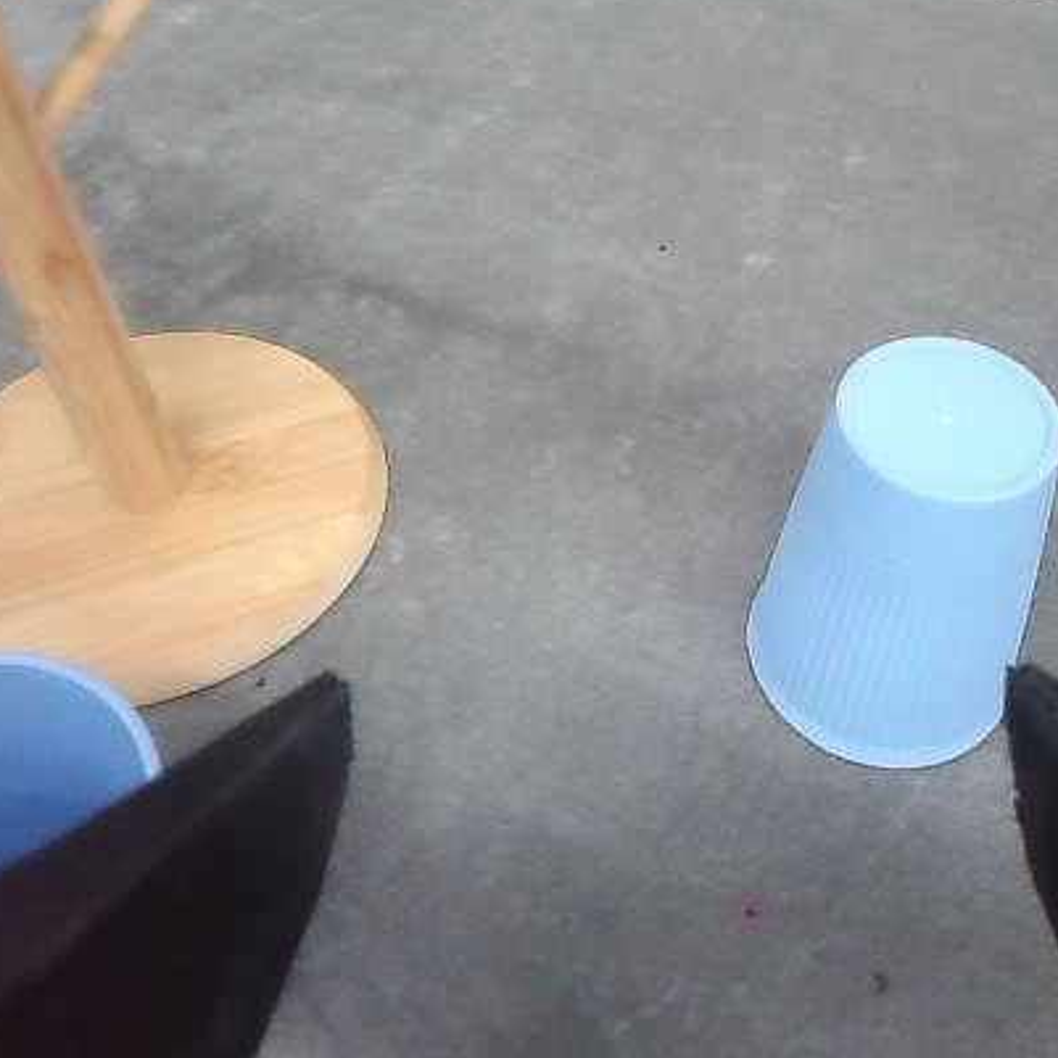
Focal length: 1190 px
The light-blue cup at <895, 600> is roughly 7 cm across.
The picture puts the light-blue cup at <895, 600> at a depth of 30 cm.
